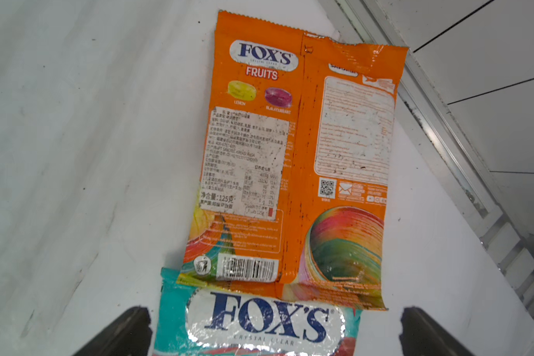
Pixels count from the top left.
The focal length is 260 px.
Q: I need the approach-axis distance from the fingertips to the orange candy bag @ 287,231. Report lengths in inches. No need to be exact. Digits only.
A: 3
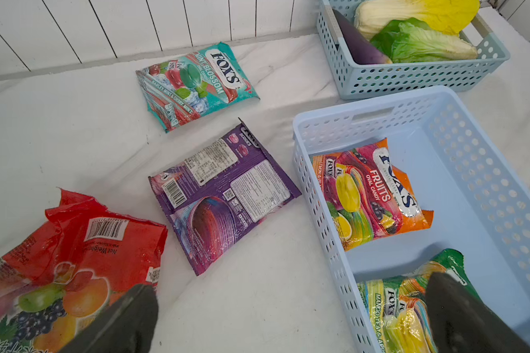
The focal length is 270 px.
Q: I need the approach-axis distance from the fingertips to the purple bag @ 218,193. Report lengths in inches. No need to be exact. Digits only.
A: 8
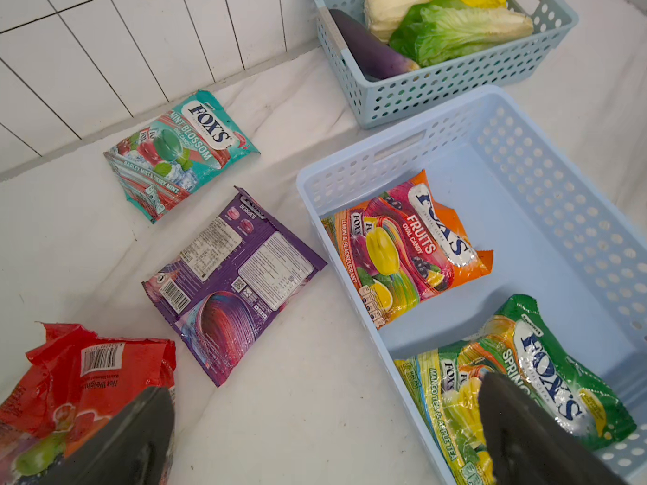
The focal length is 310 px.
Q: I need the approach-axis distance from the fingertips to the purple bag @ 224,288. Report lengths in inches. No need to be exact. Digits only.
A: 8
